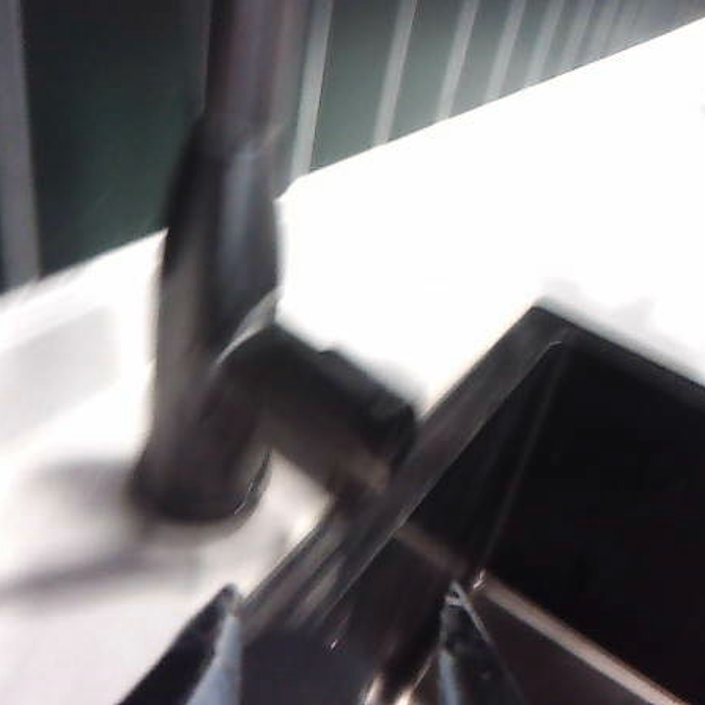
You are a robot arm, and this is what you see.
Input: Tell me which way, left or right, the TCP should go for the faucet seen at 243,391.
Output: left
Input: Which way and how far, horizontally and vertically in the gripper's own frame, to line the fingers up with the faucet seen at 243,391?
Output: left 4.2 centimeters and down 4.1 centimeters
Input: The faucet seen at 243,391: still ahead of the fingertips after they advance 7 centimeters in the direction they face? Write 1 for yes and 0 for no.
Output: 1
